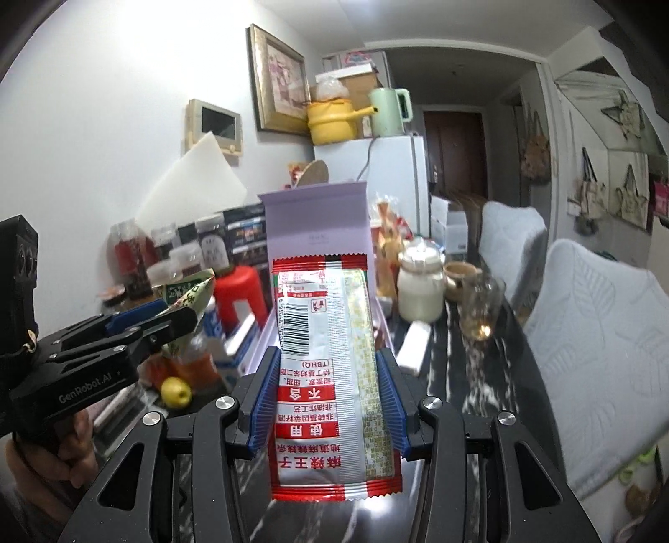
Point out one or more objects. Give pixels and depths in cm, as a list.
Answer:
- sachet (330, 375): 11.3 cm

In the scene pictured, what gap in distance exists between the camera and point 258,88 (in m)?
0.710

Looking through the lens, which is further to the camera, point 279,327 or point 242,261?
point 242,261

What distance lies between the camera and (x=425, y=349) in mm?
427

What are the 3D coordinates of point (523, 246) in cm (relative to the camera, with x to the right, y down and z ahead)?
(49.1, -9.9, 51.2)

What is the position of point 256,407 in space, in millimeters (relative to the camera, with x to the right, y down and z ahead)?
(-25, 42, 79)

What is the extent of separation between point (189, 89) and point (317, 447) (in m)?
0.820

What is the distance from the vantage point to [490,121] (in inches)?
101.27

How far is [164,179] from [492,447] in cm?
67.1

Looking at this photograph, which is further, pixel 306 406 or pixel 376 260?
pixel 376 260

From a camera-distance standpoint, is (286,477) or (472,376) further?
(472,376)

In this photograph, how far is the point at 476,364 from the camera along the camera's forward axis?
37.8 centimetres

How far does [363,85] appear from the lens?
1.012m

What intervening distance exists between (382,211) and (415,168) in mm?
597

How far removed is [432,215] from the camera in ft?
3.206

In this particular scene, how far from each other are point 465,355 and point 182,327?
0.437 m

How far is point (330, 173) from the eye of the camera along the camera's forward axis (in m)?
1.119

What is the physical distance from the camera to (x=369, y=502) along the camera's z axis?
209mm
